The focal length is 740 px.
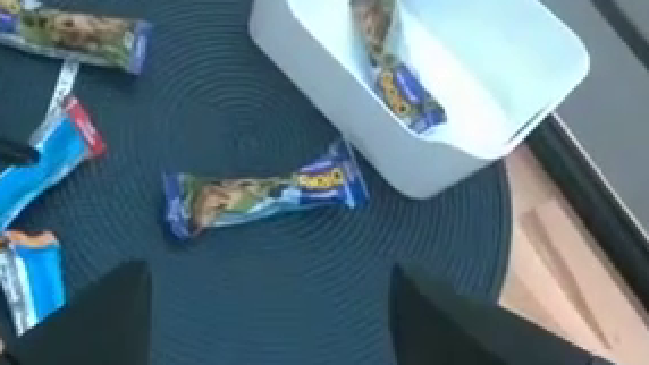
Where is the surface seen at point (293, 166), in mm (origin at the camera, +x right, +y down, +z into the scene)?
(-21, -10, 486)

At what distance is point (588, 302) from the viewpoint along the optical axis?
1.741 feet

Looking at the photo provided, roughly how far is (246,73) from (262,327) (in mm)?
176

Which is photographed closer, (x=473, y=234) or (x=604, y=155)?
(x=473, y=234)

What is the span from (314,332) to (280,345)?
23 mm

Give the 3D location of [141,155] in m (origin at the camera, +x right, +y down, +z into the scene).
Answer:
(-0.114, -0.017, 0.449)

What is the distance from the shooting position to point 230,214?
437 millimetres

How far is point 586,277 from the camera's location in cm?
53.9

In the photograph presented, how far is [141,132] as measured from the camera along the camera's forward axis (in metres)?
0.46

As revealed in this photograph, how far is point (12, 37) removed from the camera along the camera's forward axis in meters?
0.44

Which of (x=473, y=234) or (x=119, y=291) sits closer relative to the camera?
(x=119, y=291)

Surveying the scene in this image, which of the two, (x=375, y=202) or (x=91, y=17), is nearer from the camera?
(x=91, y=17)

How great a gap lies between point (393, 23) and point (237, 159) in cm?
15.3

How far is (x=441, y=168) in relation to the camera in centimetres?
46.8

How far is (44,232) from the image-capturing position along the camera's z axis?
0.40 meters

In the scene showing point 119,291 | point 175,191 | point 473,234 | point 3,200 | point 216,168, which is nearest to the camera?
point 119,291

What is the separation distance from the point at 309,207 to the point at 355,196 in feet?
0.10

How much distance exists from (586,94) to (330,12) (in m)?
1.53

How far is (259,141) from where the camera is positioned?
0.48m

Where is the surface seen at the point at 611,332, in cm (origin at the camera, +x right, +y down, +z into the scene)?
(18.7, 9.9, 52.8)

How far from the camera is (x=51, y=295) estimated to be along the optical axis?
37.4cm

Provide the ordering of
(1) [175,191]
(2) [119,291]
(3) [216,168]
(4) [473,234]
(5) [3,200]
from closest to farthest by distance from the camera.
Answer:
(2) [119,291], (5) [3,200], (1) [175,191], (3) [216,168], (4) [473,234]

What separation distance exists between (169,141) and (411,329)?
37.8 cm
